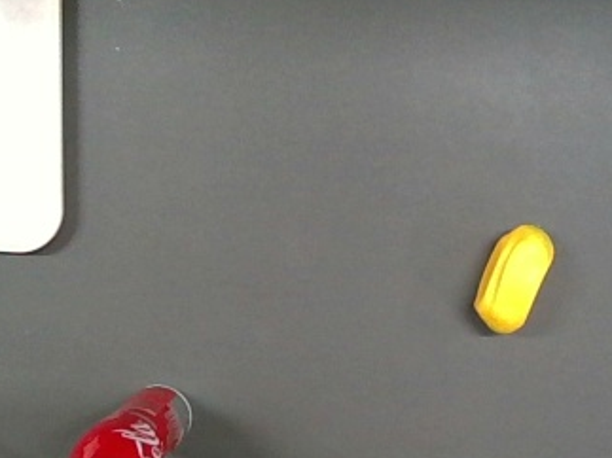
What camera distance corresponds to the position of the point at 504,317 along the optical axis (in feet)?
1.729

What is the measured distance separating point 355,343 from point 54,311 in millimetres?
242

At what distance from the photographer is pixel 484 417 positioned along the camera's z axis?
575mm

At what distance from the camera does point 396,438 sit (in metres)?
0.582

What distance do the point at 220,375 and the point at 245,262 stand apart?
95mm

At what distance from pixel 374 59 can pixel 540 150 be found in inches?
5.76

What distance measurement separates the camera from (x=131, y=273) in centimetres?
59.4

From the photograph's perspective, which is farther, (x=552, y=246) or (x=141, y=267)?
(x=141, y=267)

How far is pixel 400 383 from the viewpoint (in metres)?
0.580

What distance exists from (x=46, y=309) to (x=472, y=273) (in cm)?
34.1

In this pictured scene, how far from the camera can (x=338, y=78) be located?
1.884 feet

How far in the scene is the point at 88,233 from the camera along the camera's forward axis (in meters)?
0.596

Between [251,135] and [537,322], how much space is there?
10.62 inches

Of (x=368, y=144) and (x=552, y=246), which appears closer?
(x=552, y=246)

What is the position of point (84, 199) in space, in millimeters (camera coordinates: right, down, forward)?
(-171, -21, 595)

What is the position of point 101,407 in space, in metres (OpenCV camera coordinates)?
(-0.166, 0.147, 0.601)

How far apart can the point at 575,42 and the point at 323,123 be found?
0.202m

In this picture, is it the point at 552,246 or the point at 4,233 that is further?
the point at 4,233

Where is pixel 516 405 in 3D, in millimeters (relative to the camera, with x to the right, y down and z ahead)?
(172, 144, 572)

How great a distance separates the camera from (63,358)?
23.70 inches

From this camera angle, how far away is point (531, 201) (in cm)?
56.5
